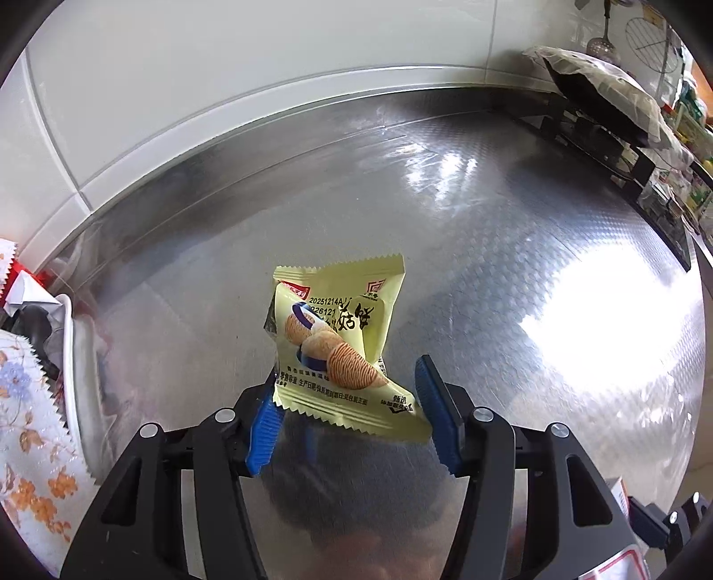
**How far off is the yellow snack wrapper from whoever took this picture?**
The distance between the lens and the yellow snack wrapper is 10.0 centimeters.

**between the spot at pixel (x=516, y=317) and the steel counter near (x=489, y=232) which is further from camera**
In terms of distance to the camera, between the spot at pixel (x=516, y=317) and the steel counter near (x=489, y=232) the larger belongs to the steel counter near (x=489, y=232).

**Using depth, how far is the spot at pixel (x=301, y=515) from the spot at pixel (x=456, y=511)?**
The 3D distance between the spot at pixel (x=301, y=515) and the spot at pixel (x=456, y=511) comes to 7.7 centimeters.

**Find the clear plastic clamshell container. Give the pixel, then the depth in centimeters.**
I can't tell, because I don't see any clear plastic clamshell container.

